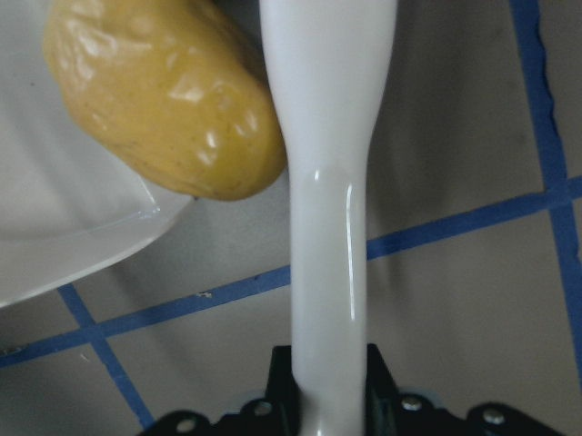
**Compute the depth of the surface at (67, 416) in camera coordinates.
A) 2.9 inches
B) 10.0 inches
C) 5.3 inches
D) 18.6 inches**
B

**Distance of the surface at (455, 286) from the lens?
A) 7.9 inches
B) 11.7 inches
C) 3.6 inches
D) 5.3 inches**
A

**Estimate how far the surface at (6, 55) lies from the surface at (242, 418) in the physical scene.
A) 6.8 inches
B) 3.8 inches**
A

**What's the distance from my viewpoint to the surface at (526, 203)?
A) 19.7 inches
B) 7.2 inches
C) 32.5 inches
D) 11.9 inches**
B

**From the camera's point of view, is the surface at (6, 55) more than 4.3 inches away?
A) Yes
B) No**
A

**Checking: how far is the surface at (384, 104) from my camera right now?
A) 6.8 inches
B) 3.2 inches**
A

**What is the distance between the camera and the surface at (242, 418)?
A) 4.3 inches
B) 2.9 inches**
A

